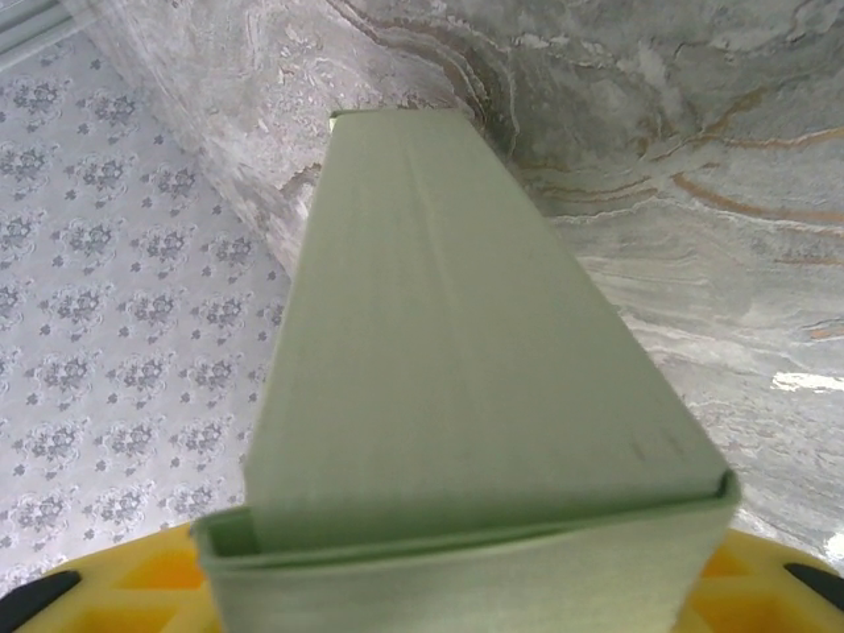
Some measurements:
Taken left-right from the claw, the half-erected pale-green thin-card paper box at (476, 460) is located 0.4 cm right.
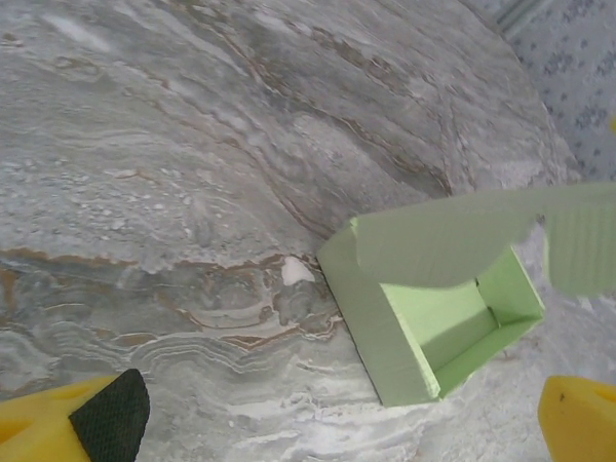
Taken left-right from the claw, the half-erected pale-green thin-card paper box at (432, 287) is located 4.1 cm right.
